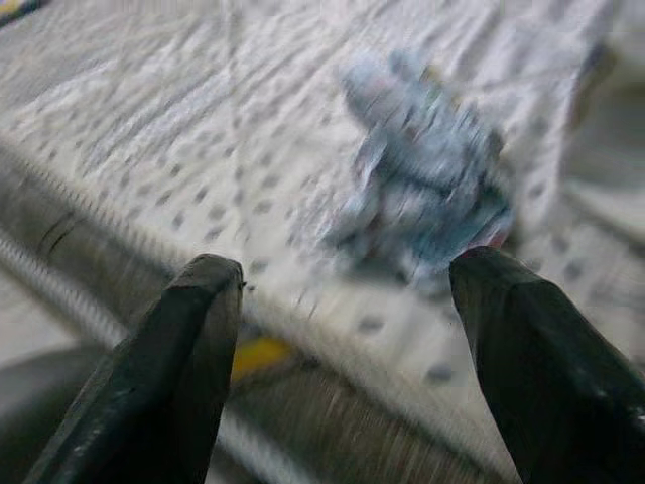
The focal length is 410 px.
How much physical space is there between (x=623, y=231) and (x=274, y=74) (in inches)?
8.06

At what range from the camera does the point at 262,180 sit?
193 millimetres

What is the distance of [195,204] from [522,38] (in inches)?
7.98

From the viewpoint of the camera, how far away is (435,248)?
143mm

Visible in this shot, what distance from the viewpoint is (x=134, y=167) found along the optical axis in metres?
0.220

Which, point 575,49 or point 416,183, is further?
point 575,49

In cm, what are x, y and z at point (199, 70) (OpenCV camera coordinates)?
(-8.5, -11.7, 27.9)

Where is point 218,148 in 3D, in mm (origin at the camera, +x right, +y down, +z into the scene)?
(-56, -49, 217)

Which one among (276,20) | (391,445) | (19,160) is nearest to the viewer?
(391,445)

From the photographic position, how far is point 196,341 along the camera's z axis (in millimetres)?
65

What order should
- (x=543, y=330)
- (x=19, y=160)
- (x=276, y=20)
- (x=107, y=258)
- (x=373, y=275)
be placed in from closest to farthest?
(x=543, y=330)
(x=373, y=275)
(x=107, y=258)
(x=19, y=160)
(x=276, y=20)

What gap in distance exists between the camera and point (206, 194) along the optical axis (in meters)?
0.195

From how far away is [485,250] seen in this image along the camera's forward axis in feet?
0.329

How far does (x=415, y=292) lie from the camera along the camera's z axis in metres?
0.139

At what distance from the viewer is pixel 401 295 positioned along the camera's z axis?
139mm

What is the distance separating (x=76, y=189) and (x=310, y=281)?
15.2cm

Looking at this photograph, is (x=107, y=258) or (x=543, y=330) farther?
(x=107, y=258)

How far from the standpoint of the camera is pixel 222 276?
8.7cm

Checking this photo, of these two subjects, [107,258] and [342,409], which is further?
[107,258]

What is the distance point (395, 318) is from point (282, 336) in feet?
0.132

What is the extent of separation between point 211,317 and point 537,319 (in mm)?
55

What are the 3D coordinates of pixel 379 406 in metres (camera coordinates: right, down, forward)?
(0.017, 0.050, 0.123)
